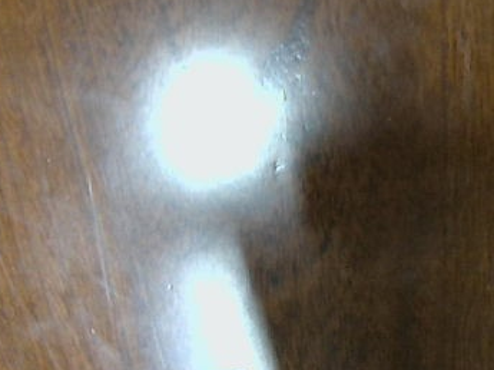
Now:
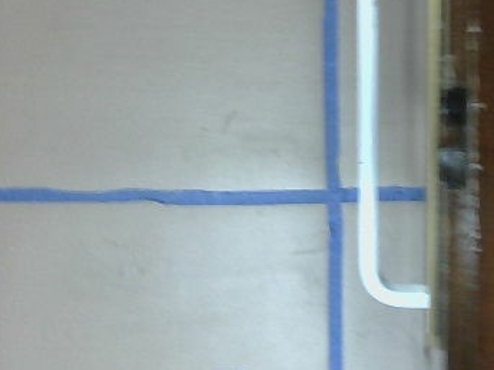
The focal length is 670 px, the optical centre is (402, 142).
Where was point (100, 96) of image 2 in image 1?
out of view
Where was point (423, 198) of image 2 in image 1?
hidden
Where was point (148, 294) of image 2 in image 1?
out of view
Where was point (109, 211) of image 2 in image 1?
out of view
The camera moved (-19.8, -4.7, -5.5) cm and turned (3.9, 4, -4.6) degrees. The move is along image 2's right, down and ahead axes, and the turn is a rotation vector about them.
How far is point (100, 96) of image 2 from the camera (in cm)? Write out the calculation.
Same point in image 1: out of view, so can't triangulate
Depth by eye ≈ 45.4 cm
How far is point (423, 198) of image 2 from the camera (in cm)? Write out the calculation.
Same point in image 1: hidden, so can't triangulate
Depth by eye ≈ 47.6 cm
